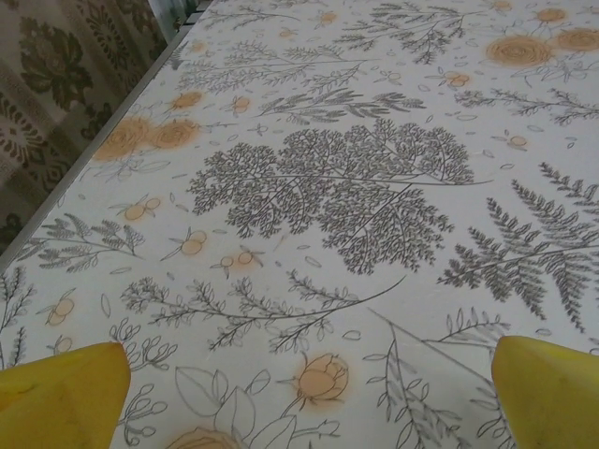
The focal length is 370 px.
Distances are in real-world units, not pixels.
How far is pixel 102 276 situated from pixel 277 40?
234 mm

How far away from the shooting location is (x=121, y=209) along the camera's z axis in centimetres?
21.1

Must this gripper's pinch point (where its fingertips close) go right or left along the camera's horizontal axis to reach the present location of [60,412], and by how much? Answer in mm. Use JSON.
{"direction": "left", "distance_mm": 49}

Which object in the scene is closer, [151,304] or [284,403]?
[284,403]

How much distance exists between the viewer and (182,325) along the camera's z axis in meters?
0.161

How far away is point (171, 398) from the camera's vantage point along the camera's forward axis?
142 mm

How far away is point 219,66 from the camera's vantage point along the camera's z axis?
29.4 centimetres

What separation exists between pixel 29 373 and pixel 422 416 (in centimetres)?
11.7

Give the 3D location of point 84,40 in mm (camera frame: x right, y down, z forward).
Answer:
(-198, -168, 328)

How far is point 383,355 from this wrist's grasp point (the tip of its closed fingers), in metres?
0.057

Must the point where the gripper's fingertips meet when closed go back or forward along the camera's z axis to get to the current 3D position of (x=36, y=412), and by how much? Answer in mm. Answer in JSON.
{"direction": "back", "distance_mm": 28}

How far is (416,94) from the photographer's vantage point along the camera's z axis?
23.5 cm

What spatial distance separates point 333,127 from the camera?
8.93 inches

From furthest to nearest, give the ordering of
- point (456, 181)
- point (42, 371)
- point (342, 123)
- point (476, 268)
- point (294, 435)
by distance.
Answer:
point (342, 123) > point (456, 181) > point (476, 268) > point (294, 435) > point (42, 371)

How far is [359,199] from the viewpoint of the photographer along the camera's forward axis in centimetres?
18.9

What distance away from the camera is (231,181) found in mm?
211

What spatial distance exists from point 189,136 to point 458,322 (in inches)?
7.72

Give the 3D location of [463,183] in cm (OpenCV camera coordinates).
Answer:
(8.2, -2.1, 18.5)

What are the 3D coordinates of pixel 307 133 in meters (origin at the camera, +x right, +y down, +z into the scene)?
(0.003, -0.057, 0.227)

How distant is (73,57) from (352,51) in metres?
0.243

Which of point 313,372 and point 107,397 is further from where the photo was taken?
point 313,372

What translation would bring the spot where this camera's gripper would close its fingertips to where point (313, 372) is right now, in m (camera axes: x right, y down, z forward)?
(0.002, 0.023, 0.047)

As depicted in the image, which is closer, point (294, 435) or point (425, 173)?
point (294, 435)

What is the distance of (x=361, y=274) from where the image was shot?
0.534 ft

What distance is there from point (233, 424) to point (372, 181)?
0.430ft

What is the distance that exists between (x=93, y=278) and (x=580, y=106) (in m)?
0.283

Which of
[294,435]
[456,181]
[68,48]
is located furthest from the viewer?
[68,48]
